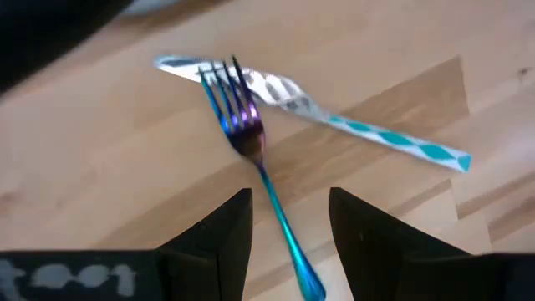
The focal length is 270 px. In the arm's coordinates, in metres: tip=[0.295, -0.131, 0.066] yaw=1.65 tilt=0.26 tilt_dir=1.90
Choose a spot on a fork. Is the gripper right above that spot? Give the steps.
Fork: pixel (242, 126)
Going straight down, the gripper lands at: (258, 152)
Gap right in the image ≈ -0.010 m
Gap up in the image ≈ 0.017 m
Image right, in the arm's axes = (cos(yaw), sin(yaw)) = (cos(1.65), sin(1.65)) = (-0.079, 0.997)
Image up, in the arm's axes = (-sin(yaw), cos(yaw)) = (-0.997, -0.079)
Move = gap right × image right + gap up × image up = -0.010 × (-0.079, 0.997) + 0.017 × (-0.997, -0.079) = (-0.016, -0.011) m
Goal = tip + move = (0.295, -0.131) + (-0.016, -0.011) = (0.279, -0.142) m
Distance to move = √((-0.016)² + (-0.011)²) = 0.019 m
Lined up (within 0.02 m)? 0.019 < 0.02, so yes
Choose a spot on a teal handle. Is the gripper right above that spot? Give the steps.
Teal handle: pixel (452, 158)
Going straight down, the gripper lands at: (258, 152)
Gap right in the image ≈ 0.143 m
Gap up in the image ≈ -0.010 m
Image right, in the arm's axes = (cos(yaw), sin(yaw)) = (cos(1.65), sin(1.65)) = (-0.079, 0.997)
Image up, in the arm's axes = (-sin(yaw), cos(yaw)) = (-0.997, -0.079)
Move = gap right × image right + gap up × image up = 0.143 × (-0.079, 0.997) + (-0.010) × (-0.997, -0.079) = (-0.001, 0.143) m
Goal = tip + move = (0.295, -0.131) + (-0.001, 0.143) = (0.294, 0.012) m
Distance to move = √((-0.001)² + 0.143²) = 0.143 m
Lined up (within 0.02 m)? 0.143 ≥ 0.02, so no
